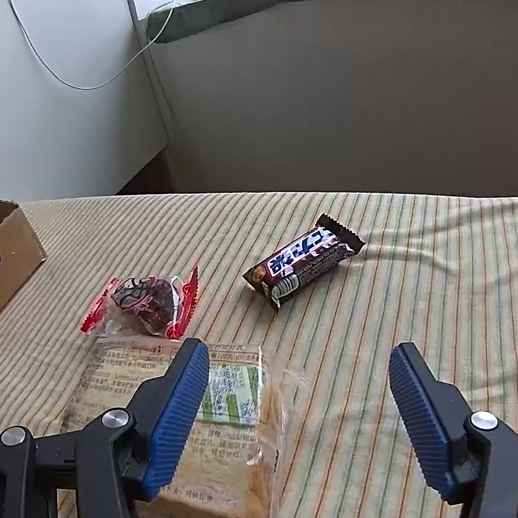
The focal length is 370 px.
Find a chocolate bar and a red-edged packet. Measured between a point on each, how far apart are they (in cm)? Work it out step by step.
Chocolate bar: pixel (279, 276), depth ≈ 22.2 cm
Red-edged packet: pixel (153, 305), depth ≈ 20.9 cm
Offset in the image plane ≈ 7.8 cm
Depth offset = 22.2 - 20.9 = 1.3 cm
Straight-line distance = √(offset in the image plane² + depth offset²) = √(7.8² + 1.3²) = 7.9 cm
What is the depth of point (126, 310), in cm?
21.3
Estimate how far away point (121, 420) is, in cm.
7.1
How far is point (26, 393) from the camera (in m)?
0.193
